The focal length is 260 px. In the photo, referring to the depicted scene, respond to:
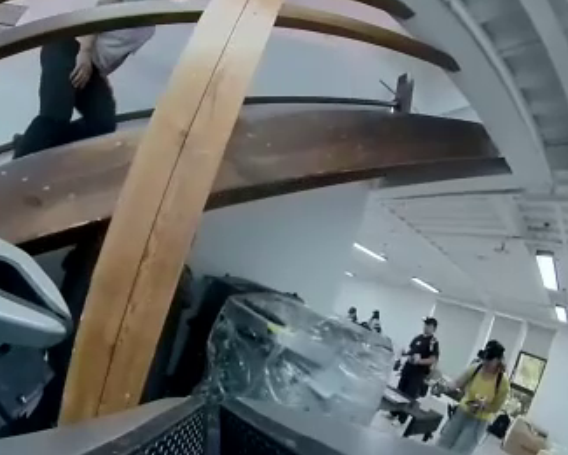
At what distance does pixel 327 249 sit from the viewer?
2.424 meters

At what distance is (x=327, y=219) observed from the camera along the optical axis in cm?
241.2

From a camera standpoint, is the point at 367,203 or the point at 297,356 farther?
the point at 367,203

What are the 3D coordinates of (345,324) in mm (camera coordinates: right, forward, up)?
(231, 935, -344)

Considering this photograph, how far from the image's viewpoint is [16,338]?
114mm

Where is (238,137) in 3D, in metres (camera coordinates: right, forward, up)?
(-0.111, 0.675, 0.236)

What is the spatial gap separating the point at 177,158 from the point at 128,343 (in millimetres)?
361

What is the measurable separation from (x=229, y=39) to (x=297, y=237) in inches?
71.01

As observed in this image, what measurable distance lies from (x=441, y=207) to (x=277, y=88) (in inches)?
77.80

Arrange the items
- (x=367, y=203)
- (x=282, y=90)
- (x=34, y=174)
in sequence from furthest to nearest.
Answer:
(x=367, y=203) > (x=282, y=90) > (x=34, y=174)

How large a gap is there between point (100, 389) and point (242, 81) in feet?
2.236

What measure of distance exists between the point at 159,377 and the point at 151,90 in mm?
1936

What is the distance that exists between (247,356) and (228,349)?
114mm

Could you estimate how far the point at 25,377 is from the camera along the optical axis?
0.422 metres

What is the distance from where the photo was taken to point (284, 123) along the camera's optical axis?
0.746m

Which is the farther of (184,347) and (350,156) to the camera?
(184,347)

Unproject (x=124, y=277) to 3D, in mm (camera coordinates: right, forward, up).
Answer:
(-277, 401, -84)

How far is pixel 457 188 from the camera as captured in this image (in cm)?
217.8

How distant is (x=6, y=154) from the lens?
119.1 centimetres

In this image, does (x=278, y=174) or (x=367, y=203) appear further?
(x=367, y=203)

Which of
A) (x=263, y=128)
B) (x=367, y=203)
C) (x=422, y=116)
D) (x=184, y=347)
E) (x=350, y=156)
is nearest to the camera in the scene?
(x=263, y=128)

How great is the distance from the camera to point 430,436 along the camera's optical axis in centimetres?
183.9

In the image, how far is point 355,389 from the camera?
0.830 metres
